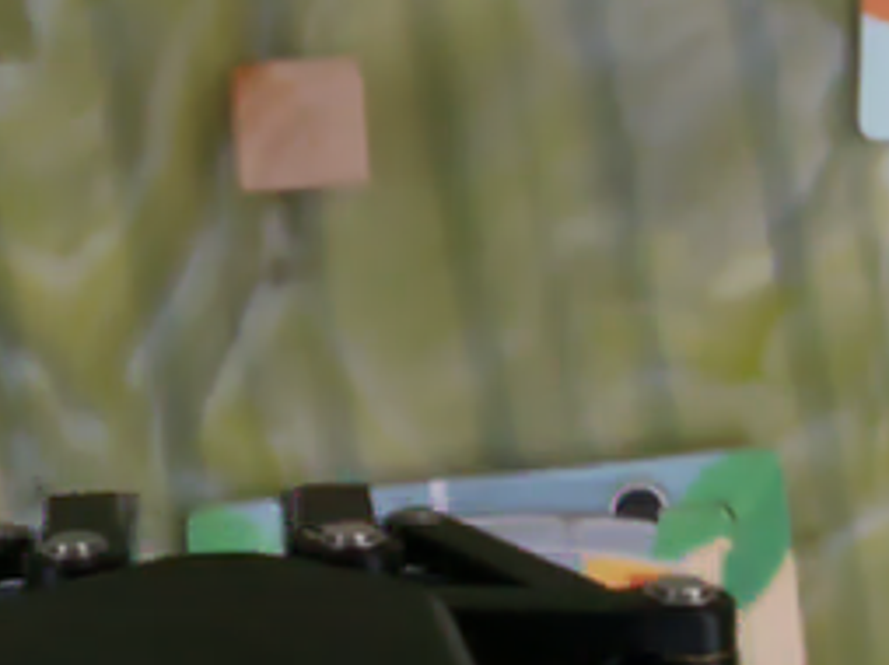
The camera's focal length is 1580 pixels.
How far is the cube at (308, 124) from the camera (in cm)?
39.2
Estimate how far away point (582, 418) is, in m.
0.392
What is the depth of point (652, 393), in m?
0.393
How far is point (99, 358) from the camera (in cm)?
39.1
